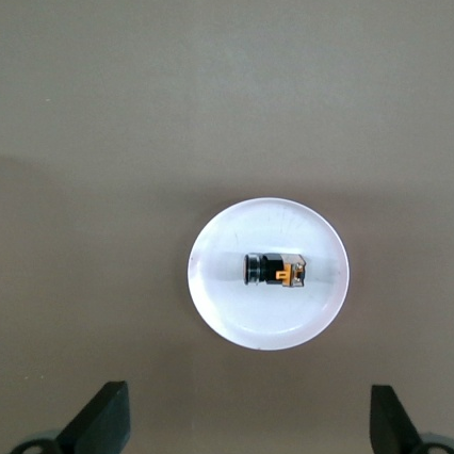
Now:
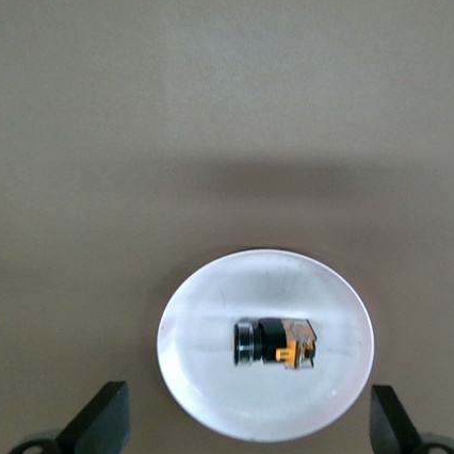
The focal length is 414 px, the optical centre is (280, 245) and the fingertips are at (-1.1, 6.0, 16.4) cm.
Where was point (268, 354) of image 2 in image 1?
[270, 275]
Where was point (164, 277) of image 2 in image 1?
[192, 222]
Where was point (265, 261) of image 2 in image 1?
[268, 208]
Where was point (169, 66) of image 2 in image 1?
[200, 67]
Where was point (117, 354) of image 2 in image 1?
[156, 282]
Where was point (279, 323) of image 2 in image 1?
[278, 255]
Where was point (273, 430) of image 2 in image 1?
[274, 341]
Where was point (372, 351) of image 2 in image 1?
[348, 276]
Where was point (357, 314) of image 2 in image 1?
[337, 251]
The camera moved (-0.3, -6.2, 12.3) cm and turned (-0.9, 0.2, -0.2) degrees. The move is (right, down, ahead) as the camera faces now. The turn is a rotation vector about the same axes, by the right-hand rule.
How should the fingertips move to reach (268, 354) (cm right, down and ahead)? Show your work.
Same point in image 1: (270, 275)
Lens distortion: small
Without the rotation = (270, 275) rotated by (0.9, -0.2, 0.2) degrees = (268, 268)
Parallax in y = 268 - 354 = -86 px
Pixels from centre = 268 - 245 = 23 px
Depth = (focal length · move down - pixels from centre · move ahead) / parallax = (414 · (-6.2) - 23 · 12.3) / (-86) = (-2566.8 - 282.9) / (-86) = -2849.7 / (-86) = 33.1 cm
Right of the camera = (x - centre x) · depth / focal length = (268 - 280) · 33.1 / 414 = -1.0 cm
Down from the camera = (y - centre y) · depth / focal length = (354 - 245) · 33.1 / 414 = 8.7 cm
From the fingertips = (right, down, depth) - fingertips = (-1.0, 8.7, 33.1) - (-1.1, 6.0, 16.4) = (0.1, 2.7, 16.7) cm
Would the fingertips close on that exact spot? no
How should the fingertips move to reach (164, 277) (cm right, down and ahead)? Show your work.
Same point in image 1: (192, 222)
Lens distortion: small
Without the rotation = (192, 222) rotated by (0.9, -0.2, 0.2) degrees = (190, 215)
Parallax in y = 215 - 277 = -62 px
Pixels from centre = 215 - 245 = -30 px
Depth = (focal length · move down - pixels from centre · move ahead) / parallax = (414 · (-6.2) - (-30) · 12.3) / (-62) = (-2566.8 - (-369)) / (-62) = -2197.8 / (-62) = 35.4 cm
Right of the camera = (x - centre x) · depth / focal length = (164 - 280) · 35.4 / 414 = -9.9 cm
Down from the camera = (y - centre y) · depth / focal length = (277 - 245) · 35.4 / 414 = 2.7 cm
From the fingertips = (right, down, depth) - fingertips = (-9.9, 2.7, 35.4) - (-1.1, 6.0, 16.4) = (-8.8, -3.3, 19.0) cm
Would the fingertips close on that exact spot? no
